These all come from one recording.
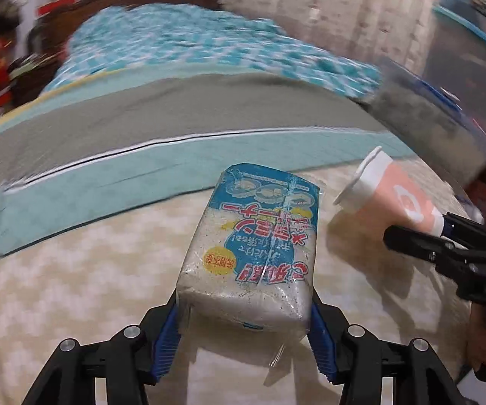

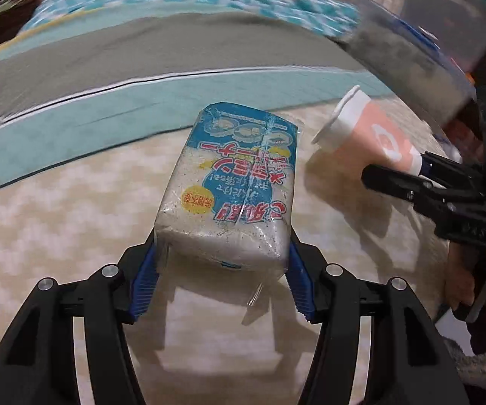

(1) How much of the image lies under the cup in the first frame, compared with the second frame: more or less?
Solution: Less
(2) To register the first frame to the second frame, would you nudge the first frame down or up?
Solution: Up
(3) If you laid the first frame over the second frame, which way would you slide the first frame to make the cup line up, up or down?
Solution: Up
